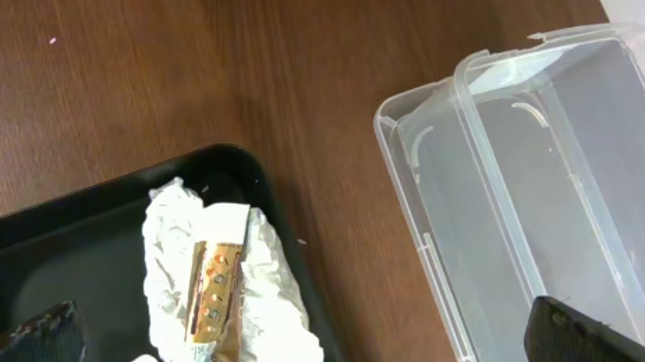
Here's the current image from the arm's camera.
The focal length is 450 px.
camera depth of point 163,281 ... 26.8 cm.
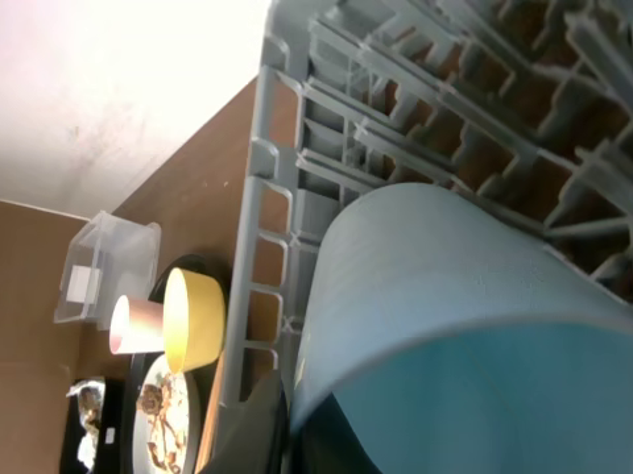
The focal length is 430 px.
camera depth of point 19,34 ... 51.9 cm.
